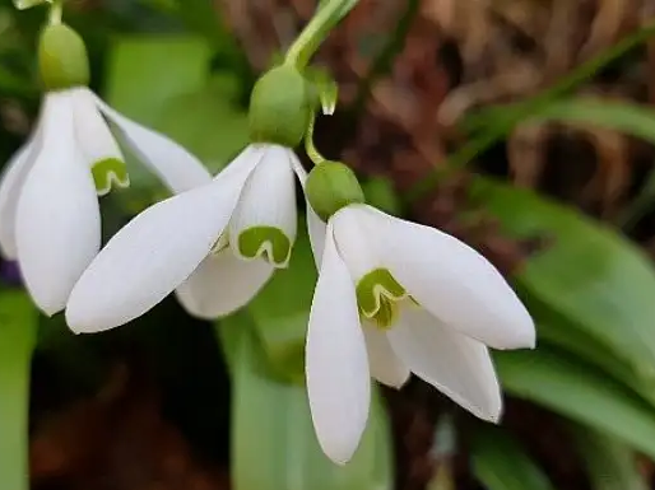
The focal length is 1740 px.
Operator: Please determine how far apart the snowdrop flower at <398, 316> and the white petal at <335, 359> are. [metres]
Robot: About 0.016 m
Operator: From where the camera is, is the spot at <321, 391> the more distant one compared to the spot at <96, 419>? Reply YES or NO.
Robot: NO
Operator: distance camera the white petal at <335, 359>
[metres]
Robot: About 0.171 m
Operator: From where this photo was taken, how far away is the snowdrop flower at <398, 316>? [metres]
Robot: About 0.185 m
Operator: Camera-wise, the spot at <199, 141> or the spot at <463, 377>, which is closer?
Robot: The spot at <463, 377>
